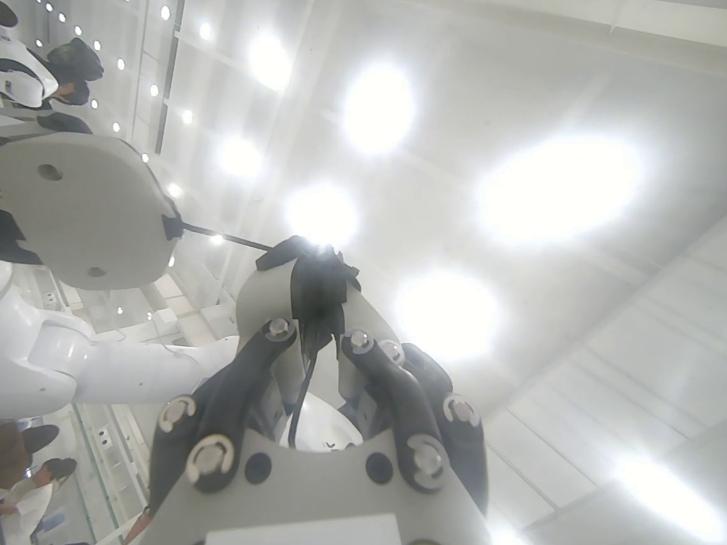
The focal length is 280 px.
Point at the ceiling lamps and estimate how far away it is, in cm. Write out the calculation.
Position in the image: (378, 106)
Edges: (353, 84), (402, 138)
Span in pixels = √((402 − 353)² + (138 − 84)²) = 73 px
Real span ≈ 105.1 cm
Distance from the camera = focal length × real span / span in pixels = 280 × 105.1 / 73 = 403.1 cm
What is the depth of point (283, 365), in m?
0.094
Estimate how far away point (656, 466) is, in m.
3.440
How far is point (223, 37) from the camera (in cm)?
453.3
